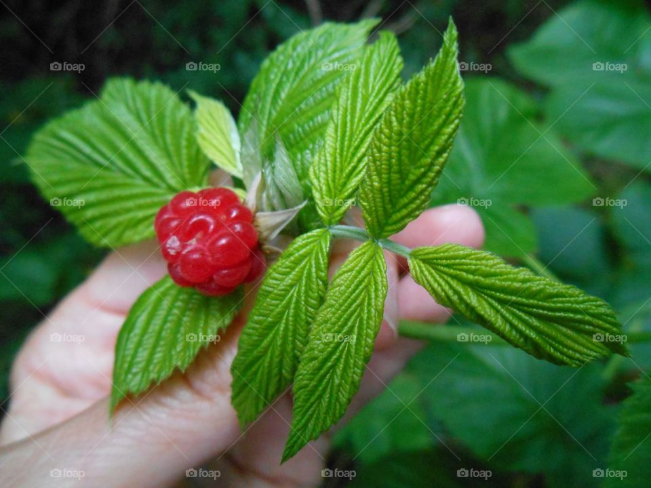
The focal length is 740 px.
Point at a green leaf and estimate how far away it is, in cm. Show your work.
Pixel: (338, 345)
Edge pixels: (283, 461), (374, 243)
Span in the image = sqrt((374 - 283)^2 + (461 - 243)^2) = 236 px
Physical span ≈ 3.5 cm
Distance = focal length * physical span / span in the image = 740 * 3.5 / 236 = 11.0 cm
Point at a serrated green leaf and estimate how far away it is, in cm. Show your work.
Pixel: (519, 305)
Edge pixels: (409, 258), (624, 350)
Span in the image = sqrt((624 - 409)^2 + (350 - 258)^2) = 234 px
Physical span ≈ 3.3 cm
Distance = focal length * physical span / span in the image = 740 * 3.3 / 234 = 10.4 cm
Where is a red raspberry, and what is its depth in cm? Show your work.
Pixel: (209, 240)
Edge pixels: (171, 198), (246, 281)
Span in the image = sqrt((246 - 171)^2 + (281 - 198)^2) = 112 px
Physical span ≈ 1.8 cm
Distance = focal length * physical span / span in the image = 740 * 1.8 / 112 = 11.9 cm
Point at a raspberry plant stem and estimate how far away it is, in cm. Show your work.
Pixel: (367, 237)
Edge pixels: (329, 227), (410, 251)
Span in the image = sqrt((410 - 329)^2 + (251 - 227)^2) = 84 px
Physical span ≈ 1.3 cm
Distance = focal length * physical span / span in the image = 740 * 1.3 / 84 = 11.5 cm
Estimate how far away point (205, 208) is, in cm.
12.1
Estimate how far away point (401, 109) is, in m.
0.105
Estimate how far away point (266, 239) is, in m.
0.124
